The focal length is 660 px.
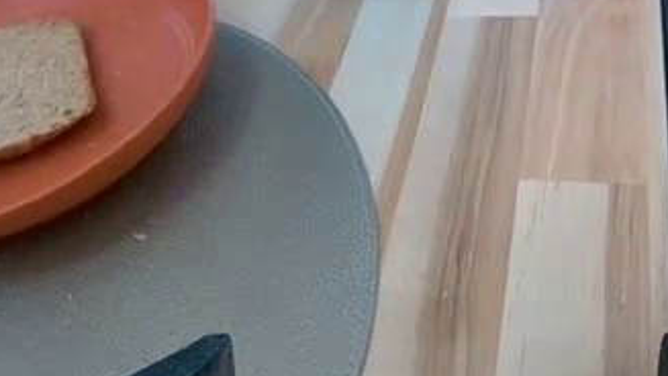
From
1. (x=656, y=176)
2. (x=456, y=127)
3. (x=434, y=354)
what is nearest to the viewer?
(x=434, y=354)

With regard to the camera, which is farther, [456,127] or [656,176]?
[456,127]

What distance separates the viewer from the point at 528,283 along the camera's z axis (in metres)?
0.22

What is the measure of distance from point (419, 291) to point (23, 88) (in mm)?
212

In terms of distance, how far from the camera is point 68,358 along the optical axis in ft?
0.78

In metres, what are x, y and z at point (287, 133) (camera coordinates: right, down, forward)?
(-0.019, -0.023, 0.289)

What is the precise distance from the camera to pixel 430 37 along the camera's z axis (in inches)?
12.33

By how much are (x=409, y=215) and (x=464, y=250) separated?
2.6 centimetres

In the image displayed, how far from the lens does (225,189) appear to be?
276mm

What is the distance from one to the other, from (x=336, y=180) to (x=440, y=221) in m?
0.05

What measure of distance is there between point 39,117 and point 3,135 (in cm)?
1.7

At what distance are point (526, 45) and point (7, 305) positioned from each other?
0.24 m

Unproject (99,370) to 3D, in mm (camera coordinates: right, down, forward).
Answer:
(-81, 64, 231)

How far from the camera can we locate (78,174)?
0.25m

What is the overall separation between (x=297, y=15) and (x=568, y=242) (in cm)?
18.8

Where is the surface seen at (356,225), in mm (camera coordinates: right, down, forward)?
(9, 15, 249)

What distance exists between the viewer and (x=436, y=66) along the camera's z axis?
298 millimetres

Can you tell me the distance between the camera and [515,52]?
29.5cm

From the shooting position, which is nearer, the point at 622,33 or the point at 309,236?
the point at 309,236

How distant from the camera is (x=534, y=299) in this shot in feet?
0.70

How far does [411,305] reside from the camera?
223mm

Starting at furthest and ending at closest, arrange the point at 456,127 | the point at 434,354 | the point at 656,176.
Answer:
the point at 456,127, the point at 656,176, the point at 434,354

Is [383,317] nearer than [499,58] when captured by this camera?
Yes
